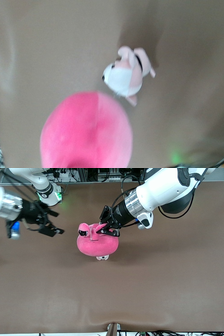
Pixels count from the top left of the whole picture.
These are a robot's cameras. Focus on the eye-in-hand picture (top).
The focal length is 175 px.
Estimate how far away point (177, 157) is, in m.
0.949
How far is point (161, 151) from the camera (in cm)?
91.6
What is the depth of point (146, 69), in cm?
55.7
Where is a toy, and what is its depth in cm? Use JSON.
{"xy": [87, 140], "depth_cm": 23.7}
